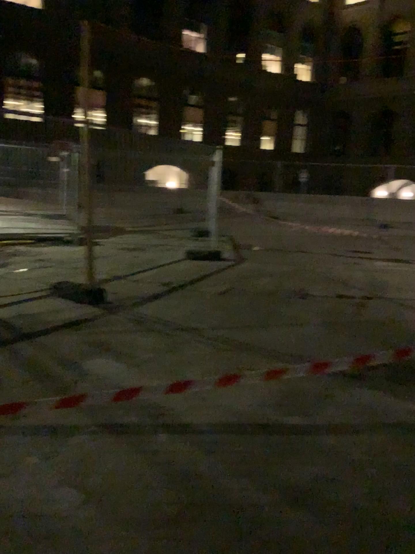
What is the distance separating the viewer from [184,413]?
2.80 metres

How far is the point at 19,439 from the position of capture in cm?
247

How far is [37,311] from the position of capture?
14.9 ft

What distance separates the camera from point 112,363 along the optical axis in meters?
3.46

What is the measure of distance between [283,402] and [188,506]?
1.18m

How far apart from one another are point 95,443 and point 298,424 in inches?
46.1

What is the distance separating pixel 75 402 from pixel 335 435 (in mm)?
1572

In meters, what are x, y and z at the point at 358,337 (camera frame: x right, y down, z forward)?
(1.41, 0.62, 4.27)

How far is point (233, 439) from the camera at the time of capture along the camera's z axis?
8.29 ft

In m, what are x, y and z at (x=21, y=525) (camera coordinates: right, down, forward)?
(-0.74, 1.02, 1.85)

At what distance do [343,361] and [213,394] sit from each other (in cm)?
123

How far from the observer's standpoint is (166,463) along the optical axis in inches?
89.8

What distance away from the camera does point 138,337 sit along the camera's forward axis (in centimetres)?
401

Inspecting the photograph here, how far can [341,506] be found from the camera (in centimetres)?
203

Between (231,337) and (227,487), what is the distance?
204cm

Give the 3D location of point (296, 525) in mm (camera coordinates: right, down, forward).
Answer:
(370, 1053, 1903)

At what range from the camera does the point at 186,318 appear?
4594 millimetres

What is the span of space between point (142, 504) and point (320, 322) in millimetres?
2997
